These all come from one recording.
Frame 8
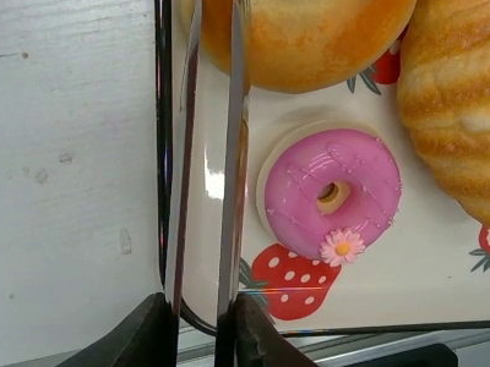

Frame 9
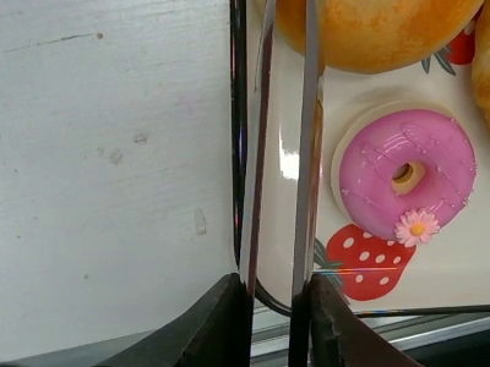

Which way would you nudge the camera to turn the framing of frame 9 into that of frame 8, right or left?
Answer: right
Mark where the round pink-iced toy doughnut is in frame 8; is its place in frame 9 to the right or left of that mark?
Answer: right
